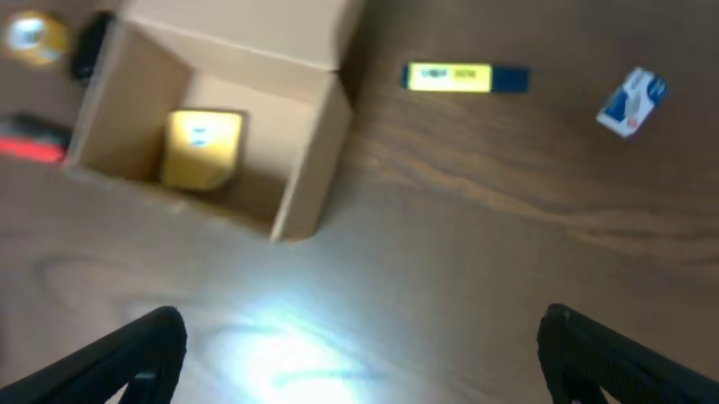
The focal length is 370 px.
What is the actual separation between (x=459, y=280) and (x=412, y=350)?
0.079 m

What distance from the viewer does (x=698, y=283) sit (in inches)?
12.52

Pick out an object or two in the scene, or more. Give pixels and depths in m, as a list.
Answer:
- stick (467, 77): 0.344 m
- box (309, 169): 0.293 m

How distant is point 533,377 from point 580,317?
29.9 cm

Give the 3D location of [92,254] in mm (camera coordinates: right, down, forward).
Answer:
(-295, 58, 400)

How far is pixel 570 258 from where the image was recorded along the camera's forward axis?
33.4cm

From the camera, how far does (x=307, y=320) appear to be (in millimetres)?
362

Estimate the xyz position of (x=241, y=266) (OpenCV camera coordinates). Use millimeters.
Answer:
(-121, 66, 376)

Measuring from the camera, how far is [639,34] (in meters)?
0.339

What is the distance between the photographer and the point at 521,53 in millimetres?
353

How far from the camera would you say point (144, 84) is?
1.126ft

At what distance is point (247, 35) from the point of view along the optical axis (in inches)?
11.25

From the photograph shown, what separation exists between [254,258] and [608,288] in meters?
0.334

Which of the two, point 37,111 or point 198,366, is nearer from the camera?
point 198,366

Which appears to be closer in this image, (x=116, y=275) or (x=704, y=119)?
(x=704, y=119)

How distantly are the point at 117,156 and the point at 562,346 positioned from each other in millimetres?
385

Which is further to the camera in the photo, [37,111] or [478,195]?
[37,111]

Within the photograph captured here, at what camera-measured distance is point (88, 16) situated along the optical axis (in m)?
0.422
